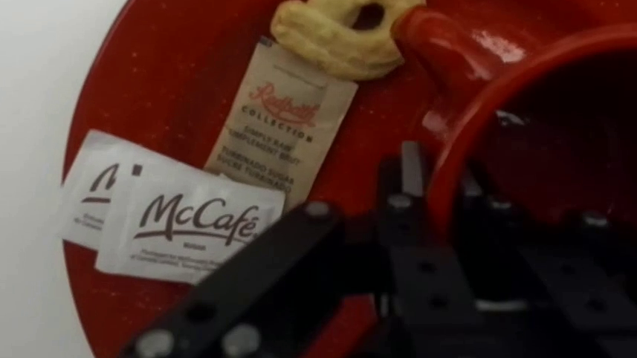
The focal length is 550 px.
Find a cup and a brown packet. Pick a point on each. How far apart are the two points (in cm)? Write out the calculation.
Cup: at (626, 121), depth ~ 17.5 cm
Brown packet: at (293, 100), depth ~ 21.2 cm
Difference in the image plane ~ 10.9 cm
Depth difference = 21.2 - 17.5 = 3.7 cm
Straight-line distance = sqrt(difference in the image plane**2 + depth difference**2) = sqrt(10.9**2 + 3.7**2) = 11.5 cm
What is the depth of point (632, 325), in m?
0.084
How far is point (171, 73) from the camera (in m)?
0.209
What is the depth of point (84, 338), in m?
0.235
